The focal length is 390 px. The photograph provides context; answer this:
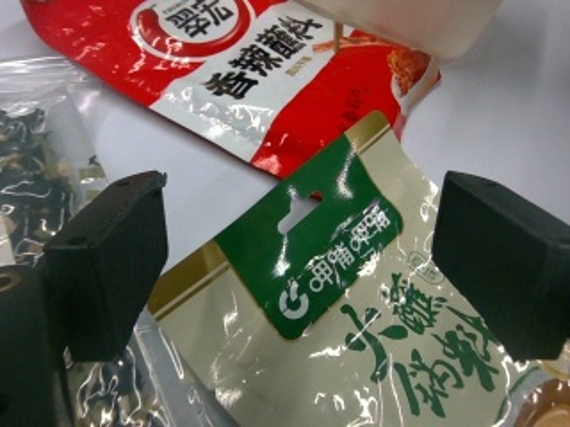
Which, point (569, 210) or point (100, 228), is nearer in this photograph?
point (100, 228)

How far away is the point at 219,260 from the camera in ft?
0.429

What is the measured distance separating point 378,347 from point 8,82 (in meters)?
0.205

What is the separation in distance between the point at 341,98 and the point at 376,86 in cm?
2.5

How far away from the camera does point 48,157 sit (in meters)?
0.158

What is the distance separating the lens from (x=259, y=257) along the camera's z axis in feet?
0.452

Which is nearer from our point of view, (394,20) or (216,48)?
(216,48)

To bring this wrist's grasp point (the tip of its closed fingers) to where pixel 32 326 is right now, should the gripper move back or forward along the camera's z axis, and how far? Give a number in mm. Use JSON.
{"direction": "back", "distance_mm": 51}

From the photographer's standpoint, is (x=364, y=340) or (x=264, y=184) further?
(x=264, y=184)

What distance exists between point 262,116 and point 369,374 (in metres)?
0.125

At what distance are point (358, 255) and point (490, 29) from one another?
0.272 meters

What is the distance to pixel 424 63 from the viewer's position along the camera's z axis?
0.242 meters

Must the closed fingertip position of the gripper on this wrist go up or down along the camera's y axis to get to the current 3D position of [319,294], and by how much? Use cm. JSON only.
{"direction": "down", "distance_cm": 3.5}

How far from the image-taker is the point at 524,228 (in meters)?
0.075

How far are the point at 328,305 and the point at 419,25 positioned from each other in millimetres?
200

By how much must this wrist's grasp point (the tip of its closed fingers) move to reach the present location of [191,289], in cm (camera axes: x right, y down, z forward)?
(-3.3, 3.0, 2.0)

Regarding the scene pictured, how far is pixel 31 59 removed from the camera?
7.65 inches

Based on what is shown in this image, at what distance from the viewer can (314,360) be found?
139 millimetres

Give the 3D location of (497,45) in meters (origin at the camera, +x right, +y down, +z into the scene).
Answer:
(0.167, -0.132, 0.305)

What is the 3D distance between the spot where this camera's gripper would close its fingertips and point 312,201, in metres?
0.047

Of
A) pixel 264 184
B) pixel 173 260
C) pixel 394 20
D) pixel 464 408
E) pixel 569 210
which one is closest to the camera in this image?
pixel 464 408

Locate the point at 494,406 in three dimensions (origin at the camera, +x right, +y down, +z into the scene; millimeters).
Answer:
(71, 65, 131)

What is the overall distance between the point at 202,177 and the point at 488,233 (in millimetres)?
129

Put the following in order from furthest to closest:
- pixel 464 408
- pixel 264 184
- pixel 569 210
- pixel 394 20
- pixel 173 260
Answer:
pixel 394 20
pixel 569 210
pixel 264 184
pixel 173 260
pixel 464 408

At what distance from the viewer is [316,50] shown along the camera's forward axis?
0.782ft

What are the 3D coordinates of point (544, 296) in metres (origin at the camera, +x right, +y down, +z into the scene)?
(0.048, 0.015, 0.072)

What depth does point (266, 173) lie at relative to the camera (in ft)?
0.619
